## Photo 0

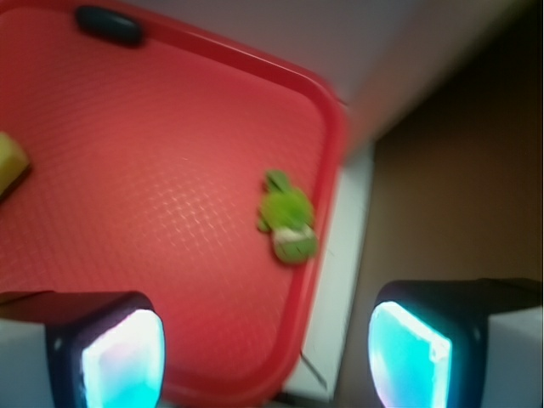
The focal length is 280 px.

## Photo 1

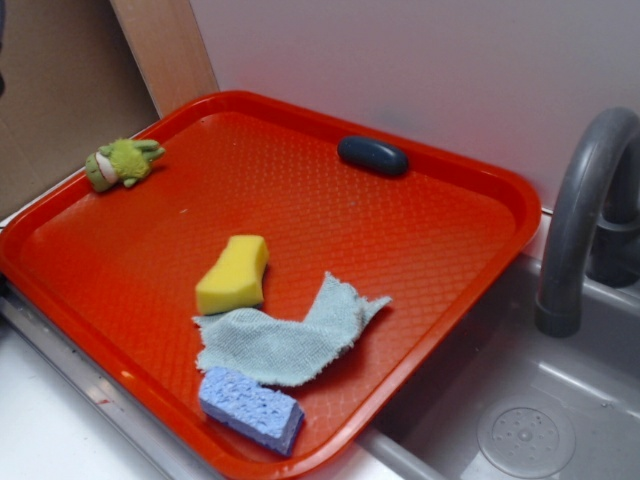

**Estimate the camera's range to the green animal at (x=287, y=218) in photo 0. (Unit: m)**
~0.228 meters

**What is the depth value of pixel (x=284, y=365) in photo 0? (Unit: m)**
~0.208 meters

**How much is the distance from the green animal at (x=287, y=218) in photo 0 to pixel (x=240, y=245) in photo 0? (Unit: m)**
~0.045 meters

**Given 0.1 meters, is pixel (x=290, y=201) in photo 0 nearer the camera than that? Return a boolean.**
false

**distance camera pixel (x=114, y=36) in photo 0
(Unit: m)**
~0.250 meters

